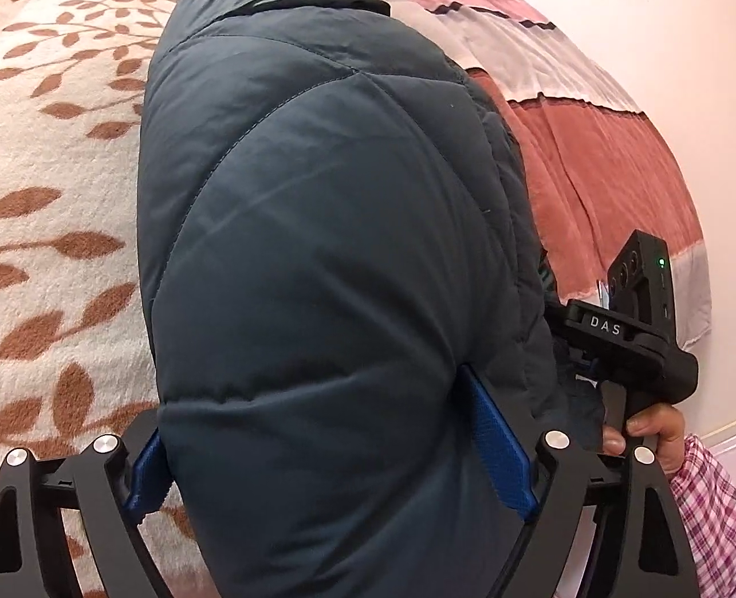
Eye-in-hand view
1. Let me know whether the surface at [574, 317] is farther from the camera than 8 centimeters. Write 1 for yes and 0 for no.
1
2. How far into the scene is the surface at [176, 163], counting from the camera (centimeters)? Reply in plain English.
Looking through the camera, the surface at [176, 163] is about 8.6 centimeters away.
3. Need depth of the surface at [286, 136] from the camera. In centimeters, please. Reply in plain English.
The distance between the lens and the surface at [286, 136] is 8.1 centimeters.
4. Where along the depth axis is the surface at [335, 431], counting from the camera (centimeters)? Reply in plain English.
The surface at [335, 431] has a depth from the camera of 8.1 centimeters.
